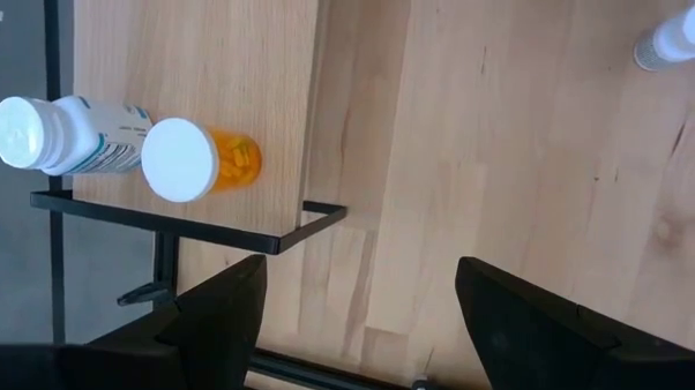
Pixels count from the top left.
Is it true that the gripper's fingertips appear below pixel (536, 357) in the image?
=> No.
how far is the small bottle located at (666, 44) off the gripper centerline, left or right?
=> My estimate is 24.1 cm to the right.
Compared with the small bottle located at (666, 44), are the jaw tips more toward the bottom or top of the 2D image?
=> The jaw tips are nearer the bottom of the 2D image than the small bottle located at (666, 44).
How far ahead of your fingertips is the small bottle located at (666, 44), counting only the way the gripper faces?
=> Roughly 20.7 cm.
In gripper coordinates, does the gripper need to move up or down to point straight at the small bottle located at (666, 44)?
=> Shift up.
